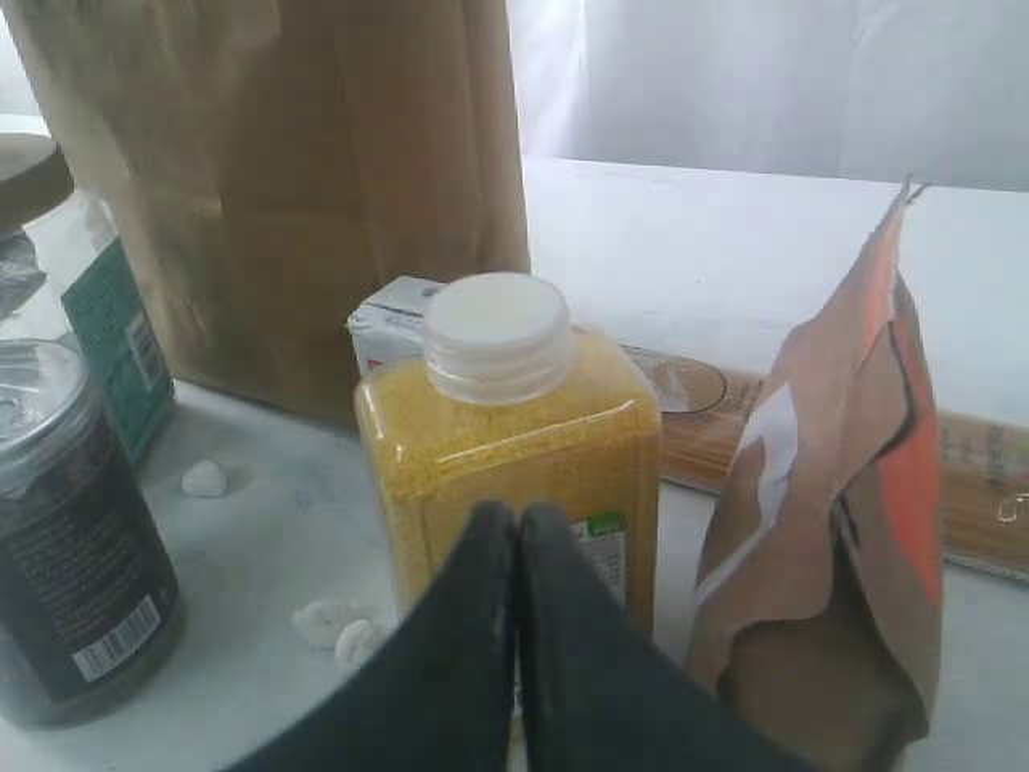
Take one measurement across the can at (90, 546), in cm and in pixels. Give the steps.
Real span ≈ 12.9 cm
Opposite edges: (90, 378), (90, 718)
Span in the image = 718 - 378 = 340 px
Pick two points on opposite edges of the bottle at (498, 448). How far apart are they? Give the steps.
Real span ≈ 8.3 cm
Opposite edges: (365, 443), (657, 455)
Span in the image = √((657 - 365)² + (455 - 443)²) = 292 px
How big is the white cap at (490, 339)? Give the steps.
Real span ≈ 3.9 cm
Opposite edges: (425, 339), (571, 339)
Span in the image = 571 - 425 = 146 px
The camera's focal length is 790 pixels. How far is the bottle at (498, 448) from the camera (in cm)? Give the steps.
Depth = focal length × real span / span in the image = 790 × 8.3 / 292 = 22.5 cm
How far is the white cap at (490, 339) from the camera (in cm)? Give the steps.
Depth = focal length × real span / span in the image = 790 × 3.9 / 146 = 21.1 cm
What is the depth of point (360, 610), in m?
0.331
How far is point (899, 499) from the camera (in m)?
0.184
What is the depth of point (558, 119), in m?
0.816
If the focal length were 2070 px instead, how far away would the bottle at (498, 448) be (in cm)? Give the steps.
Depth = focal length × real span / span in the image = 2070 × 8.3 / 292 = 58.8 cm
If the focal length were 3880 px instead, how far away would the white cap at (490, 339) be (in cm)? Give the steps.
Depth = focal length × real span / span in the image = 3880 × 3.9 / 146 = 103.6 cm
